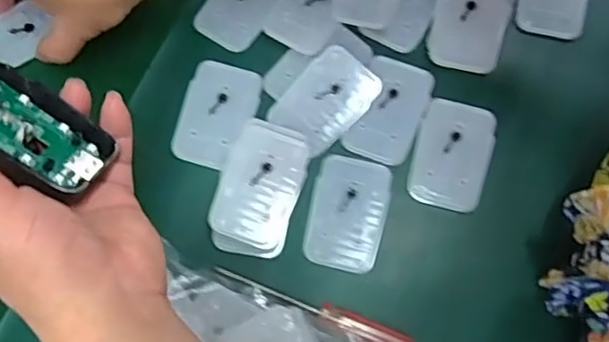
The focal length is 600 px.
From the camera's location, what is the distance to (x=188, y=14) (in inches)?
16.34

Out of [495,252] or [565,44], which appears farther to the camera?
[495,252]

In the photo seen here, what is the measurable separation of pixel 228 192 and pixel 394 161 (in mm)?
108

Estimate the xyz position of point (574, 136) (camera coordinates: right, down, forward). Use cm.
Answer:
(19.6, -2.5, 43.8)

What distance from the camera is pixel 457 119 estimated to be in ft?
1.28

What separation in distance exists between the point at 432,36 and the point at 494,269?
0.19 metres

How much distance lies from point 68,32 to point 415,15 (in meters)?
0.22

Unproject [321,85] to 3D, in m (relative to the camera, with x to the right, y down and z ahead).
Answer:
(0.011, -0.056, 0.394)

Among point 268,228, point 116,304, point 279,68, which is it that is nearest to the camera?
point 116,304

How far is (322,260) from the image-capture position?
0.37m

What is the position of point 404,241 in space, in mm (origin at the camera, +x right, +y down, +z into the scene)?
(81, 57, 488)

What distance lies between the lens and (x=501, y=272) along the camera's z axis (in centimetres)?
47.7

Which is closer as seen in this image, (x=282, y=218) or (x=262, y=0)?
(x=282, y=218)

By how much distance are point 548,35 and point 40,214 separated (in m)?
0.34

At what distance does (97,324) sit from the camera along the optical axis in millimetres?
228

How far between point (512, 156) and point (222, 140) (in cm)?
22.2

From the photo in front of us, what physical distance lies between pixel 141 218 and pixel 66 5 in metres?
0.16

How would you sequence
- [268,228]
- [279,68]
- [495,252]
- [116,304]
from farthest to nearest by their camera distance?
[495,252] → [279,68] → [268,228] → [116,304]

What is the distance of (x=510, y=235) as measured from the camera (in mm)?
471

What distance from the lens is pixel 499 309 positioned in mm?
476

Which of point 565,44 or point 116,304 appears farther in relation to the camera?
point 565,44

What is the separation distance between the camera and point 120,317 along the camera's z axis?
233mm

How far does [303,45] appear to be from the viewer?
1.308 ft
